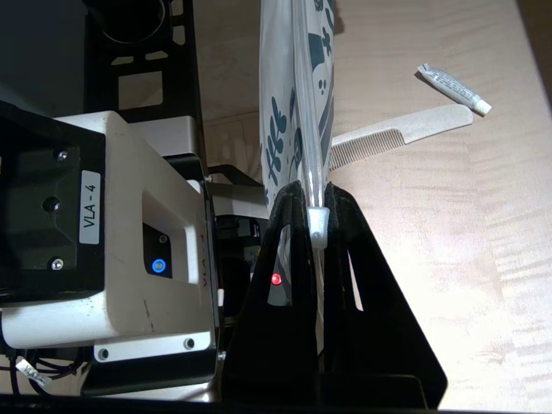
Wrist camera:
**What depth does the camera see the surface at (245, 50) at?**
Approx. 134.4 centimeters.

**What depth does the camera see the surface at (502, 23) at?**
Approx. 34.4 centimeters.

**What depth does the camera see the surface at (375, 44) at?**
Approx. 35.5 centimeters.

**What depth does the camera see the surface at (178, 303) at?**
Approx. 30.9 centimeters.

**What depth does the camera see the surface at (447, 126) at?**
Approx. 32.3 centimeters.

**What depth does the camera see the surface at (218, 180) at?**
Approx. 93.9 centimeters.

